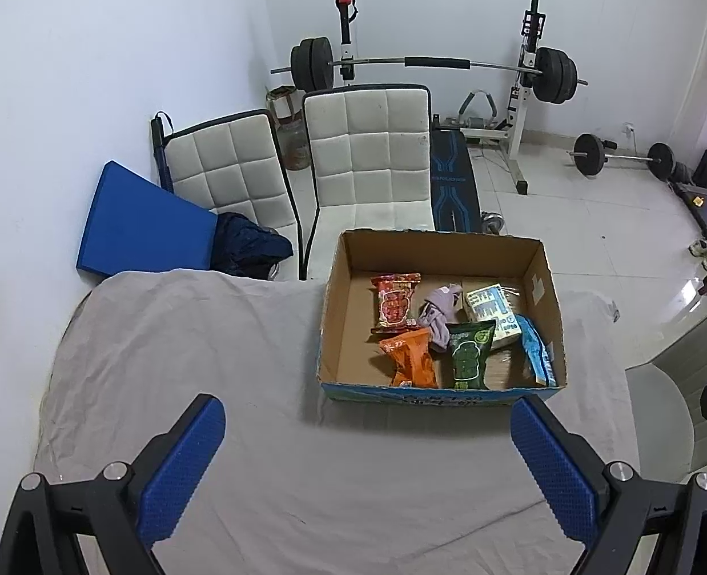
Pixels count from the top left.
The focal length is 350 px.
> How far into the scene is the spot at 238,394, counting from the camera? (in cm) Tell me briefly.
Approximately 52.1 centimeters.
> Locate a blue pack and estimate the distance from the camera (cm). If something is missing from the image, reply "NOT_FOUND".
535,348, 43.5 centimeters
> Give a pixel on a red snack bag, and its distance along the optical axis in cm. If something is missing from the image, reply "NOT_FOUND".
395,301, 55.2 centimeters
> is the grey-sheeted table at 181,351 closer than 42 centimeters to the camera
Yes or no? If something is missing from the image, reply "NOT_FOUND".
no
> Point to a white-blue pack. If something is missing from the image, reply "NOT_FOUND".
492,306
